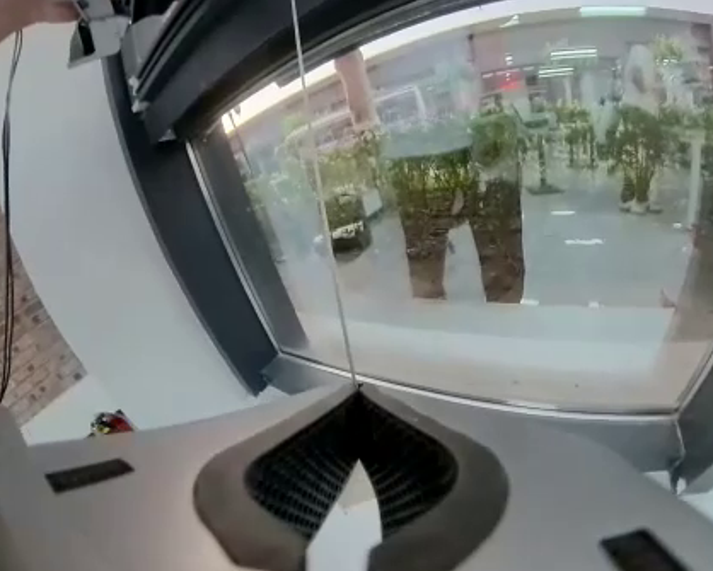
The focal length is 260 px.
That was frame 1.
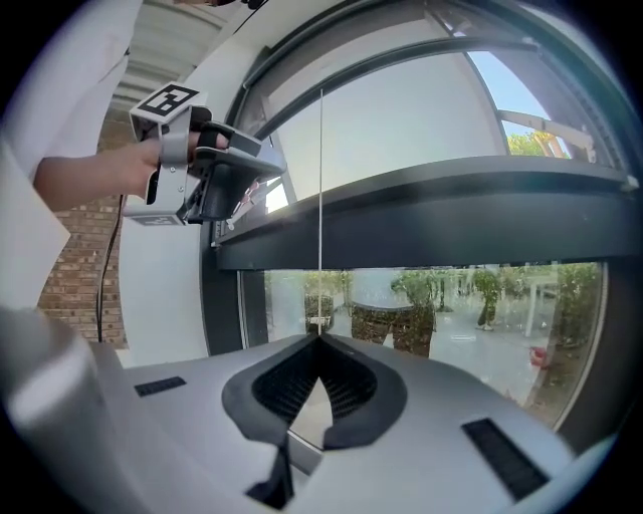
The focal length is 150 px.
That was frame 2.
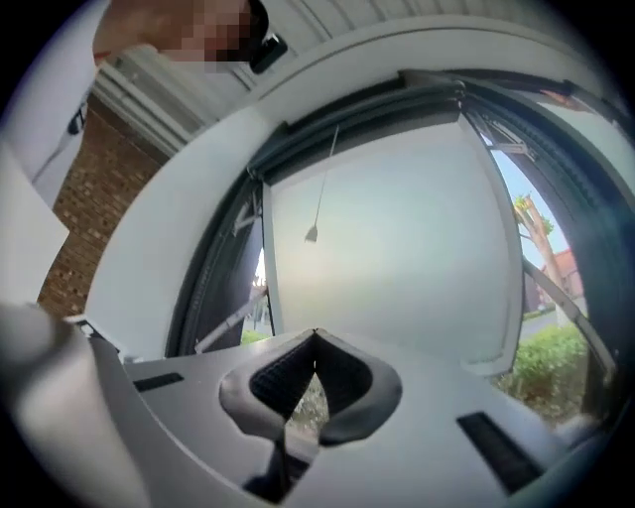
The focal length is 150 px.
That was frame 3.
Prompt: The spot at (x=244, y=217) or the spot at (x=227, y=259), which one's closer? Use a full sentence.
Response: Checking the spot at (x=227, y=259) against the spot at (x=244, y=217), the one with less depth is the spot at (x=227, y=259).

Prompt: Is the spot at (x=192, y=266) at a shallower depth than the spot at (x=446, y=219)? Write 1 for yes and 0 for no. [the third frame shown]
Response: 0

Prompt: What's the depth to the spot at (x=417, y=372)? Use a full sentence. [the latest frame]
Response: In camera coordinates, the spot at (x=417, y=372) has a depth of 12.0 inches.

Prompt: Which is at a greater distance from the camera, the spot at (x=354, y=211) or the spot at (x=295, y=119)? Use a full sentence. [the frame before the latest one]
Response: Between the spot at (x=354, y=211) and the spot at (x=295, y=119), the object deeper in the scene is the spot at (x=295, y=119).

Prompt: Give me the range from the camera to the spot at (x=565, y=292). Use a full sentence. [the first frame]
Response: The estimated depth of the spot at (x=565, y=292) from the camera is 11.5 inches.

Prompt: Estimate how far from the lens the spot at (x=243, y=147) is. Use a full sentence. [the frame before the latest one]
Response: The spot at (x=243, y=147) sits 5.1 inches from the camera.

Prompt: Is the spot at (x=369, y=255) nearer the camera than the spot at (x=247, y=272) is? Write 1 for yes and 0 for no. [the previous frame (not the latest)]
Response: 1

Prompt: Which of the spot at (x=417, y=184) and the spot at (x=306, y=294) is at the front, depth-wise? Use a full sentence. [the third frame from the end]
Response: Between the spot at (x=417, y=184) and the spot at (x=306, y=294), the one closer to the camera is the spot at (x=417, y=184).

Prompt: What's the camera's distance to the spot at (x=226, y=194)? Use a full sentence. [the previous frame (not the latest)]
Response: The spot at (x=226, y=194) lies at roughly 6.4 inches from the camera.

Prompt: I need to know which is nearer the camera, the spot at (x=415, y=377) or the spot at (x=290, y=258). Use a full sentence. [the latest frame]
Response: Between the spot at (x=415, y=377) and the spot at (x=290, y=258), the one that comes first in depth is the spot at (x=415, y=377).

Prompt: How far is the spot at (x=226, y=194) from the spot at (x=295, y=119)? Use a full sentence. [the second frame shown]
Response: Taking depth into account, the spot at (x=226, y=194) and the spot at (x=295, y=119) are 24.3 inches apart.

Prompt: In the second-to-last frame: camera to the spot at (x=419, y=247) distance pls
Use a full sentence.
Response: The distance from the camera to the spot at (x=419, y=247) is 5.0 inches.

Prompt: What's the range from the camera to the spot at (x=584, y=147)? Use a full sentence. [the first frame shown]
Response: The distance between the lens and the spot at (x=584, y=147) is 7.7 inches.

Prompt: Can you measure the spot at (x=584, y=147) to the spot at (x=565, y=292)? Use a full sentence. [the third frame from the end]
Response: In the real scene, the spot at (x=584, y=147) and the spot at (x=565, y=292) are separated by 7.4 inches, point to point.

